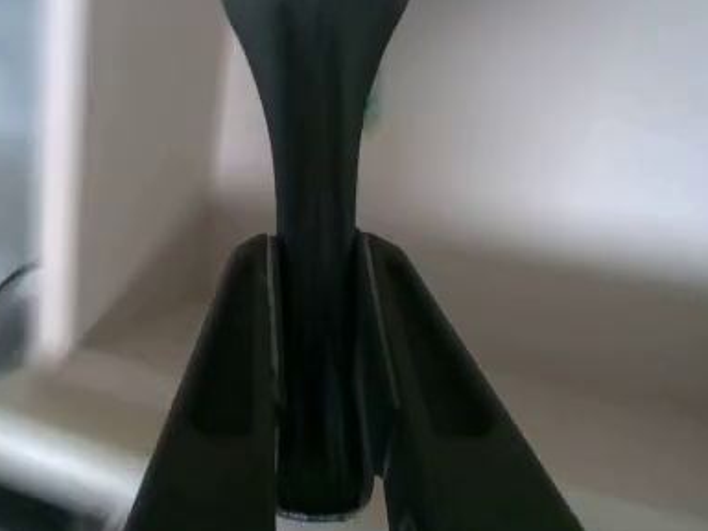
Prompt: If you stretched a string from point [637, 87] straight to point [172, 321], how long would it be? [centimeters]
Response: The distance is about 26 cm.

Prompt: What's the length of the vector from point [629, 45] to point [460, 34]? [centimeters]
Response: Roughly 8 cm.

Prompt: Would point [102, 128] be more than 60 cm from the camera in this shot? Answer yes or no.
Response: no

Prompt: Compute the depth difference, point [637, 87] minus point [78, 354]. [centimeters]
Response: Roughly 6 cm.

